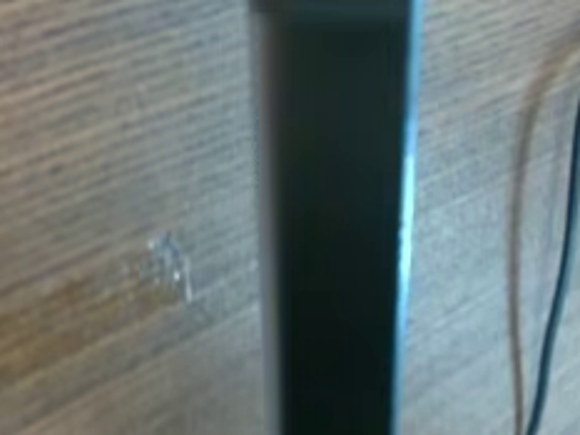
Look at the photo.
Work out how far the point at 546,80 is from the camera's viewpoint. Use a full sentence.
From the lens, the point at 546,80 is about 9.1 inches away.
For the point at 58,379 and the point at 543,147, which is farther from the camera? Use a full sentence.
When the point at 58,379 and the point at 543,147 are compared by camera distance, the farther is the point at 543,147.
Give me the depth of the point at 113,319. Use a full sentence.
Relative to the camera, the point at 113,319 sits at a depth of 6.5 inches.
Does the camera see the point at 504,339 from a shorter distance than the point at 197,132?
no
